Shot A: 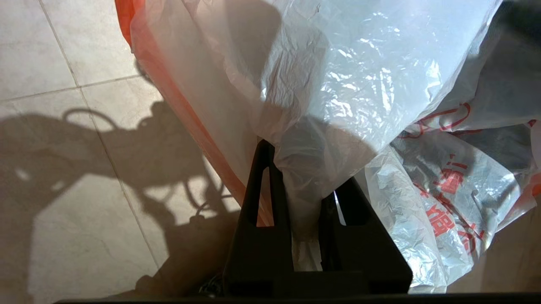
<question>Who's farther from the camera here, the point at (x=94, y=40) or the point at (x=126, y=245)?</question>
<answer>the point at (x=126, y=245)</answer>
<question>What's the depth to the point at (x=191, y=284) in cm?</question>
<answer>55.0 centimetres</answer>
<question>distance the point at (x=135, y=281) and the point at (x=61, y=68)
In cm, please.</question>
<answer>38.9 centimetres</answer>
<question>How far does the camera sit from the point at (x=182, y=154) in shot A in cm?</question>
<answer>45.6 centimetres</answer>
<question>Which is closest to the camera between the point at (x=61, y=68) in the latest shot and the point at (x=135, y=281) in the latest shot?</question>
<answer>the point at (x=61, y=68) in the latest shot</answer>
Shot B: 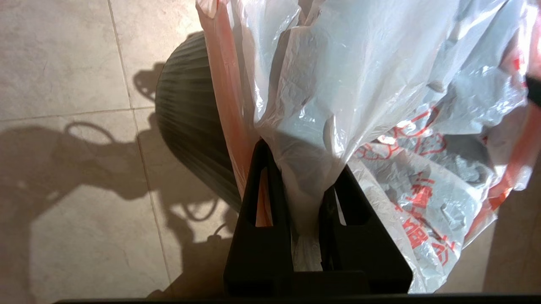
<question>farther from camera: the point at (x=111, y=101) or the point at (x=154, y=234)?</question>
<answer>the point at (x=154, y=234)</answer>
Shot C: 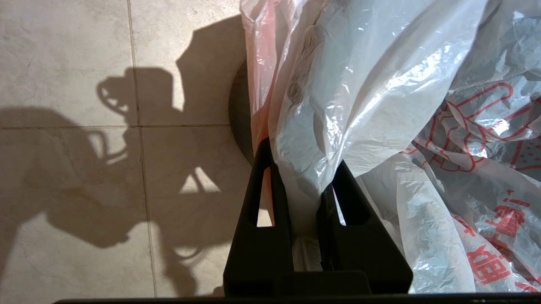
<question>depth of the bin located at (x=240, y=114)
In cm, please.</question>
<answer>36.4 centimetres</answer>
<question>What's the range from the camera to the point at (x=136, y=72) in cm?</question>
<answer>33.1 centimetres</answer>
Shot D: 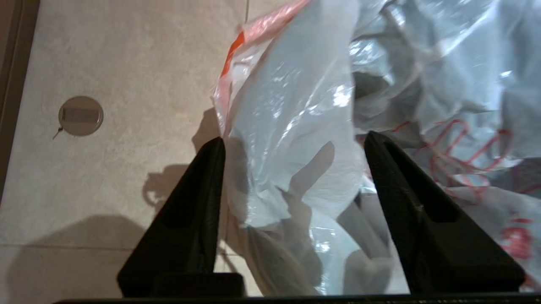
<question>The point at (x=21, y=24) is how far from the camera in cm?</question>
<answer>38.4 centimetres</answer>
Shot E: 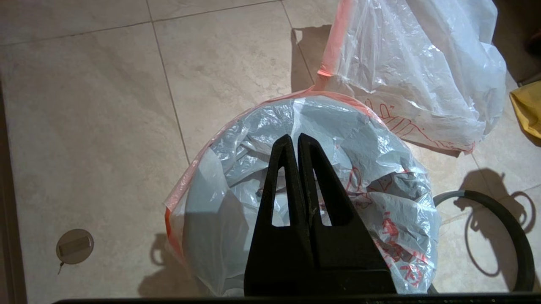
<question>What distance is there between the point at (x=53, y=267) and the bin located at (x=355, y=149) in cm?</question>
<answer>53.8 centimetres</answer>
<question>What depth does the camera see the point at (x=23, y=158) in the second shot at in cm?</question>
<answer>42.6 centimetres</answer>
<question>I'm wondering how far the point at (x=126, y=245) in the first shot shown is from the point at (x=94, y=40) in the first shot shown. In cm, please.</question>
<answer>34.0 centimetres</answer>
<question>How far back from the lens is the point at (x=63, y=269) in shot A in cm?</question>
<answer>47.8 centimetres</answer>
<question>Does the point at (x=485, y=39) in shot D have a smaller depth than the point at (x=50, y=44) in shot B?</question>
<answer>yes</answer>
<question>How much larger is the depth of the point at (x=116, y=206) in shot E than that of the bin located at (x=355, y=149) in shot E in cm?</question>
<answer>21.1 centimetres</answer>
